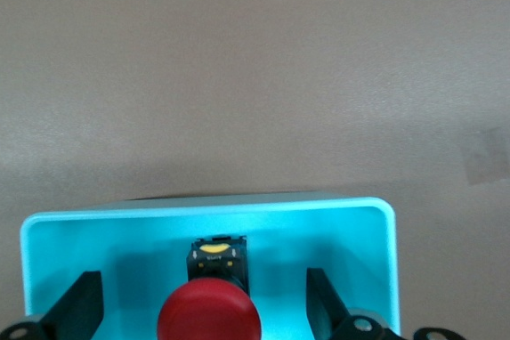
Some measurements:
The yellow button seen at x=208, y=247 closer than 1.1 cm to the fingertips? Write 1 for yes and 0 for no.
0
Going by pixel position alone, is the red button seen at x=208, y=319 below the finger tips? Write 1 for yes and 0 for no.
1
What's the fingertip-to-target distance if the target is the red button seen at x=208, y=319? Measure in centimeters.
around 4.6 cm
